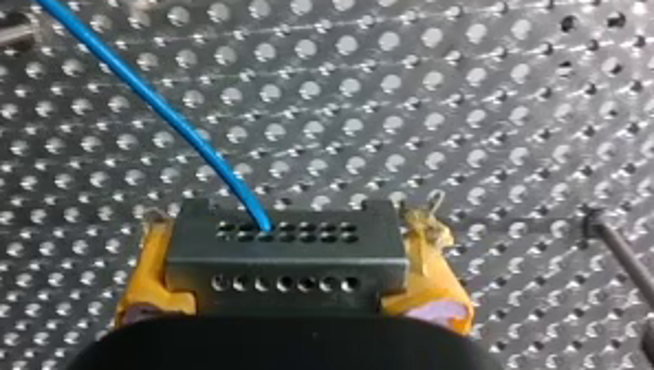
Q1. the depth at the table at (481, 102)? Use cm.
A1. 35.0

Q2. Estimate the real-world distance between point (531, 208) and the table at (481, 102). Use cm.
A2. 6.6

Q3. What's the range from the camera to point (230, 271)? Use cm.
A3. 12.0

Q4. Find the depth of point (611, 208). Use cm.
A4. 36.3

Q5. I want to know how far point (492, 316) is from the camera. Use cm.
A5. 39.1

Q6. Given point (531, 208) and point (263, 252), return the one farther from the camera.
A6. point (531, 208)

